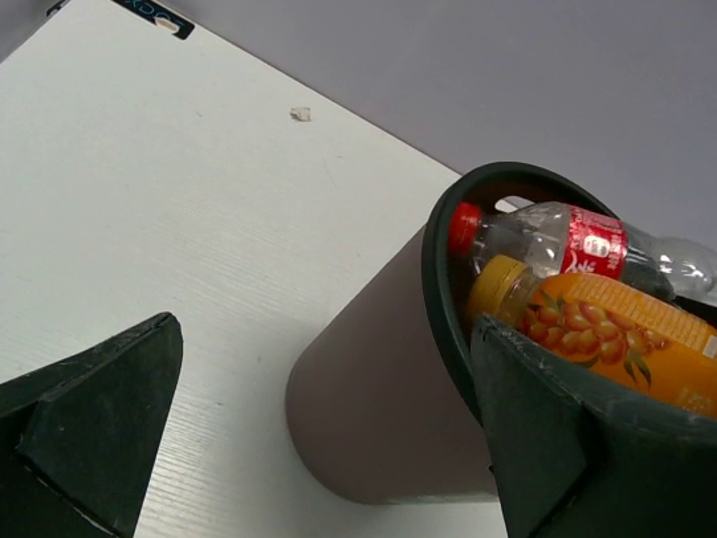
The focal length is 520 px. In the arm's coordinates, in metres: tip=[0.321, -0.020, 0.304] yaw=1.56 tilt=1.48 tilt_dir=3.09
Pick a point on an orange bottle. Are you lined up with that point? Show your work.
Orange bottle: pixel (616, 341)
Where the gripper would land if lowered vertically: (147, 491)
Gap right in the image: about 0.139 m
Gap up in the image: about 0.027 m
Image right, in the arm's axes = (cos(yaw), sin(yaw)) = (cos(1.56), sin(1.56)) = (0.011, 1.000)
Image up, in the arm's axes = (-sin(yaw), cos(yaw)) = (-1.000, 0.011)
Move = gap right * image right + gap up * image up = 0.139 * (0.011, 1.000) + 0.027 * (-1.000, 0.011) = (-0.025, 0.139) m
Target = tip + move = (0.321, -0.020) + (-0.025, 0.139) = (0.296, 0.119) m
Distance to move = sqrt((-0.025)^2 + 0.139^2) = 0.141 m
Lined up (within 0.02 m)? 0.141 >= 0.02, so no
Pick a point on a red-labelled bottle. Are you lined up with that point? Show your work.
Red-labelled bottle: pixel (591, 247)
Where the gripper would land if lowered vertically: (147, 491)
Gap right in the image: about 0.155 m
Gap up in the image: about 0.088 m
Image right, in the arm's axes = (cos(yaw), sin(yaw)) = (cos(1.56), sin(1.56)) = (0.011, 1.000)
Image up, in the arm's axes = (-sin(yaw), cos(yaw)) = (-1.000, 0.011)
Move = gap right * image right + gap up * image up = 0.155 * (0.011, 1.000) + 0.088 * (-1.000, 0.011) = (-0.086, 0.156) m
Target = tip + move = (0.321, -0.020) + (-0.086, 0.156) = (0.235, 0.136) m
Distance to move = sqrt((-0.086)^2 + 0.156^2) = 0.178 m
Lined up (within 0.02 m)? 0.178 >= 0.02, so no
